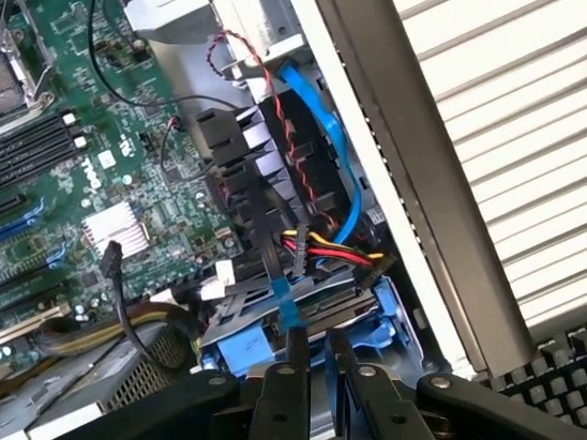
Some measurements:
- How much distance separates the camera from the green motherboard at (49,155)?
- 36.0 centimeters
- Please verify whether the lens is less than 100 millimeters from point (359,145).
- No
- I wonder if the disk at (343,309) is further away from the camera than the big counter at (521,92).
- No
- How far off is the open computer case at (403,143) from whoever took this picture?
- 21.2 centimeters
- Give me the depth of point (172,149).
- 36.3 centimeters
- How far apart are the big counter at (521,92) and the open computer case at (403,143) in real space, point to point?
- 23.7 centimeters
